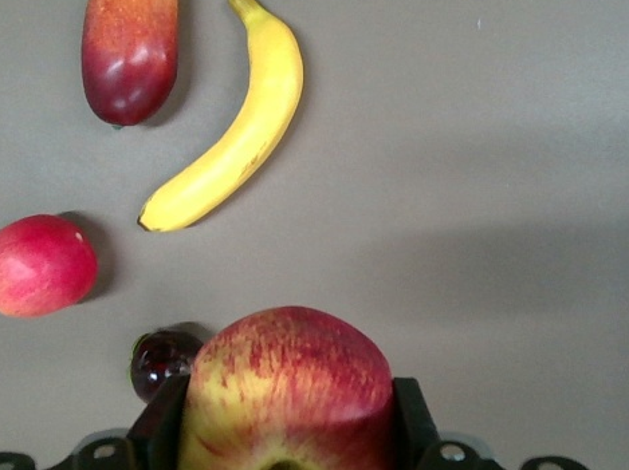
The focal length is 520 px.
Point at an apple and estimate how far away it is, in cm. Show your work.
Location: (287, 433)
Edges: (183, 421), (392, 421)
Span in pixels = 392 - 183 = 209 px
Physical span ~ 5.5 cm
Distance = focal length * physical span / span in pixels = 520 * 5.5 / 209 = 13.7 cm
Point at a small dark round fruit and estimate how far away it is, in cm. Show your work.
Location: (165, 352)
Edges: (131, 378), (192, 335)
Span in pixels = sqrt((192 - 131)**2 + (378 - 335)**2) = 75 px
Physical span ~ 5.4 cm
Distance = focal length * physical span / span in pixels = 520 * 5.4 / 75 = 37.4 cm
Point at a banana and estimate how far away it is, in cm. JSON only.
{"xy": [221, 169], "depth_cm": 37.2}
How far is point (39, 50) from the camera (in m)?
0.404
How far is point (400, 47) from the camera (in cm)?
39.2
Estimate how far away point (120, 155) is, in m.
0.412
